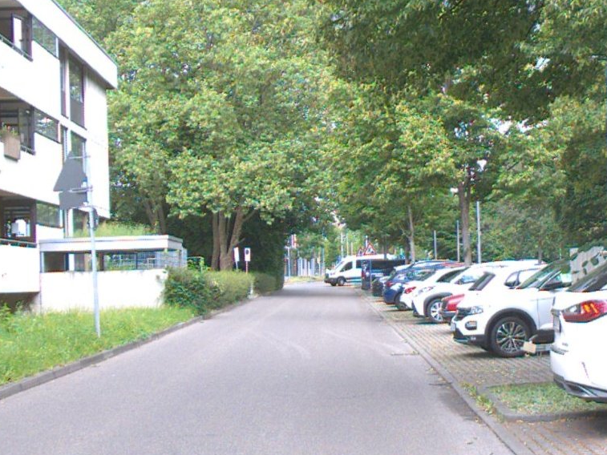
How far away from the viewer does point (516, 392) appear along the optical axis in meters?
15.1

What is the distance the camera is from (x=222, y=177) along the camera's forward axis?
71.1m

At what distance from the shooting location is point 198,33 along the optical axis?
72.7 meters

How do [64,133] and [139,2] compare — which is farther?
[139,2]

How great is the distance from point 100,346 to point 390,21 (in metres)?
11.7

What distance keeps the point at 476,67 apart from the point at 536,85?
0.93m

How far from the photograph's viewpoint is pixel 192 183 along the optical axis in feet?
233

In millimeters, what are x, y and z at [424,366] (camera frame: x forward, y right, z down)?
(20960, 1973, 2152)

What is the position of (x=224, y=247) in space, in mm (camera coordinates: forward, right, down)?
(78063, -4686, 1187)

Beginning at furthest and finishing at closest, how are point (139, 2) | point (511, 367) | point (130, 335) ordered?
point (139, 2) > point (130, 335) > point (511, 367)

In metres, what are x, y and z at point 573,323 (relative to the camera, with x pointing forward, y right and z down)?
(11.34, 2.39, 0.81)

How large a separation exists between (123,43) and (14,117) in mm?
31795

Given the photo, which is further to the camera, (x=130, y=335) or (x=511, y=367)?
(x=130, y=335)

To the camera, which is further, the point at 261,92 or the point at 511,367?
the point at 261,92

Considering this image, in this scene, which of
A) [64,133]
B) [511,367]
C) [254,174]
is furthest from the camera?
[254,174]

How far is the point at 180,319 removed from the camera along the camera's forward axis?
1398 inches

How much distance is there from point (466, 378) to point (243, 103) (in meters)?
55.5

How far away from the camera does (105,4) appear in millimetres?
76708

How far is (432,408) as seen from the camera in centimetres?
1480

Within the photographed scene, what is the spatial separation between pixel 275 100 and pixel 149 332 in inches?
1753

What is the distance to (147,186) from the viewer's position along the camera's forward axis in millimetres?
71303

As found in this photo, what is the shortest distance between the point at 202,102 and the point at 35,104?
3174 cm

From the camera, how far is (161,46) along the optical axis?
241 feet
